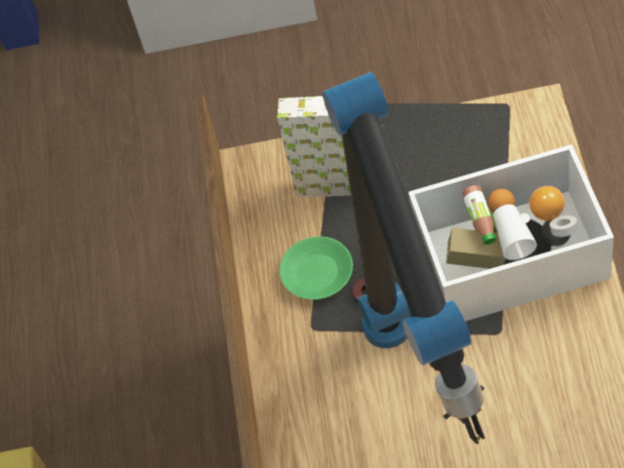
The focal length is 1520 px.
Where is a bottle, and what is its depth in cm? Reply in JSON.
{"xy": [479, 214], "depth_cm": 333.6}
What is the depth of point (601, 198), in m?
4.556
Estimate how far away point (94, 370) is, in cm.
446.2
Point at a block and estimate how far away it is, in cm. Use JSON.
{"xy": [473, 250], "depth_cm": 334.1}
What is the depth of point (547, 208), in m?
3.331
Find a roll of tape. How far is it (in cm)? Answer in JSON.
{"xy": [564, 225], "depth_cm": 336.1}
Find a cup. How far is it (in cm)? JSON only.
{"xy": [513, 233], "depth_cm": 328.2}
